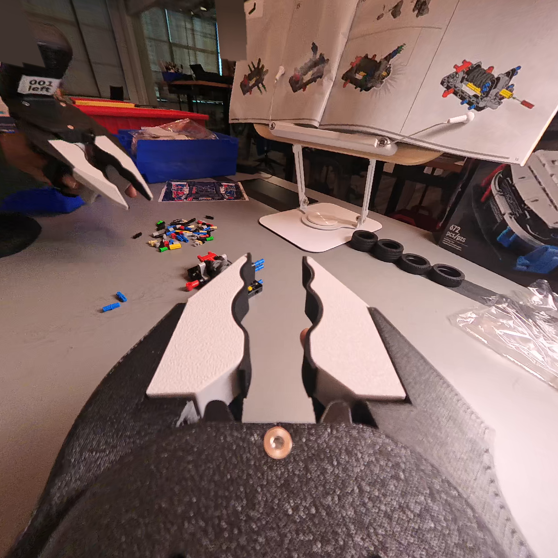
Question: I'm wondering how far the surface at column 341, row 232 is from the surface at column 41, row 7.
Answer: 337.7 inches.

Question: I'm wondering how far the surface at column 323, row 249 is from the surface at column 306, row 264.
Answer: 10.9 inches.

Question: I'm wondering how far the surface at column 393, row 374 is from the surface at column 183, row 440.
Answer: 2.2 inches.

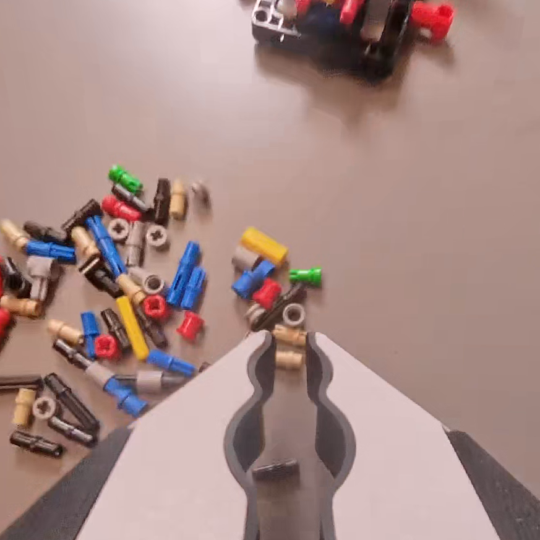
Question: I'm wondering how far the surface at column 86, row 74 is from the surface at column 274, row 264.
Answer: 4.2 inches.

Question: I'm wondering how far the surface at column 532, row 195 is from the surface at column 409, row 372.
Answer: 3.3 inches.

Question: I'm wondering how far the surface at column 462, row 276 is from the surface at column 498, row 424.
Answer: 2.1 inches.

